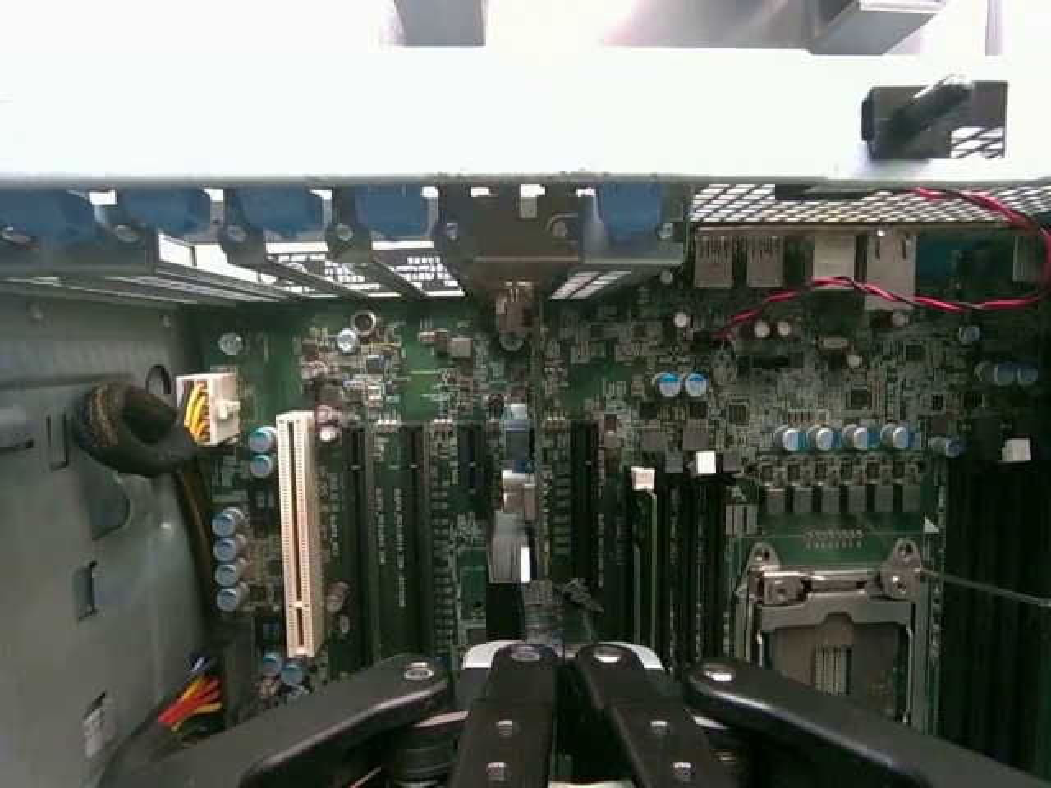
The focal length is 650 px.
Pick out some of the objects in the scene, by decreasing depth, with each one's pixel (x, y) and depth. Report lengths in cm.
black memory slot: [687, 598]; 24.1 cm
green motherboard: [759, 493]; 24.0 cm
black memory slot: [417, 537]; 23.7 cm
black memory slot: [358, 534]; 23.6 cm
blue capacitor: [946, 447]; 23.5 cm
blue capacitor: [293, 672]; 23.4 cm
blue capacitor: [271, 664]; 23.3 cm
black memory slot: [583, 432]; 22.9 cm
blue capacitor: [229, 600]; 22.9 cm
blue capacitor: [229, 521]; 22.8 cm
blue capacitor: [229, 573]; 22.8 cm
blue capacitor: [227, 549]; 22.8 cm
blue capacitor: [667, 384]; 22.8 cm
blue capacitor: [693, 384]; 22.7 cm
black memory slot: [472, 442]; 22.7 cm
blue capacitor: [261, 467]; 22.7 cm
blue capacitor: [261, 440]; 22.7 cm
white PCI slot: [294, 430]; 22.1 cm
white power connector: [220, 409]; 21.4 cm
black cable bundle: [122, 426]; 17.2 cm

